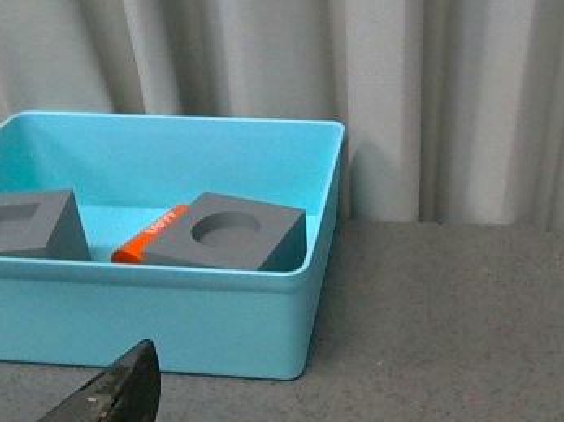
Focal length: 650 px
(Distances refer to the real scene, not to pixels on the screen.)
distance between the point at (351, 408) and the point at (236, 146) = 28.5cm
Euclidean the point at (475, 155)–the square-recess cube at (8, 224) = 40.9cm
light-blue box position in the image = (112, 312)
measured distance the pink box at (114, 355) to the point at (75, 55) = not found
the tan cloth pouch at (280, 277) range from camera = can't see any tan cloth pouch
